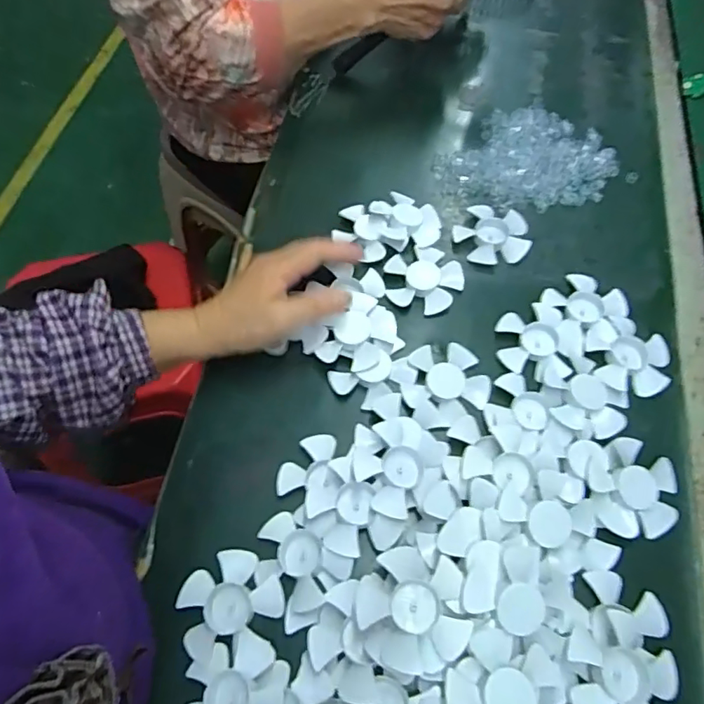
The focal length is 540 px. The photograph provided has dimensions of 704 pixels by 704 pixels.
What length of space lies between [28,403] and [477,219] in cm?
41.5

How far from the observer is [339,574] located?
0.369 m

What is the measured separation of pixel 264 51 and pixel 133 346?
1.158 ft

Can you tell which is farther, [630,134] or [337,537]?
[630,134]

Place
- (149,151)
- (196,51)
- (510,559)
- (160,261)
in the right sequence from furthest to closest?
(149,151) > (160,261) > (196,51) > (510,559)

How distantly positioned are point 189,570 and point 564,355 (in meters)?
0.341

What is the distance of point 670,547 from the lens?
1.266ft

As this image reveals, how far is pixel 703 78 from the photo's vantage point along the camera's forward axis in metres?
0.641

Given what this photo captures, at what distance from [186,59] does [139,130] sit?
1498mm

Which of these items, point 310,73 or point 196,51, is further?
point 310,73

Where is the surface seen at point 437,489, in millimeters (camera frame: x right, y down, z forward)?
(62, 99, 388)

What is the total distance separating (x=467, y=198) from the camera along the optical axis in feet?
1.811

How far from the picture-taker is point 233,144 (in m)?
0.732

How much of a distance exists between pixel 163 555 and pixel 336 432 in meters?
0.157

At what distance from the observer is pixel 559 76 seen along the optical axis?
2.122 feet

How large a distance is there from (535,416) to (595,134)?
1.115ft

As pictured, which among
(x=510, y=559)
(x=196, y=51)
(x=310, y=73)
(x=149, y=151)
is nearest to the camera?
(x=510, y=559)

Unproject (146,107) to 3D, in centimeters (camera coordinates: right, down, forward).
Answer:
(-71.2, -84.9, 187.2)

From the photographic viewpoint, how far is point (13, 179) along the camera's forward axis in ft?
5.657

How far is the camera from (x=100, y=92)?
1.864 m

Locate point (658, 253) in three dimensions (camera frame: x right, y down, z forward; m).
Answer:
(0.290, -0.093, 0.511)

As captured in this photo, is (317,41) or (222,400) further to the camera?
(317,41)

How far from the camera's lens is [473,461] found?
0.403 m
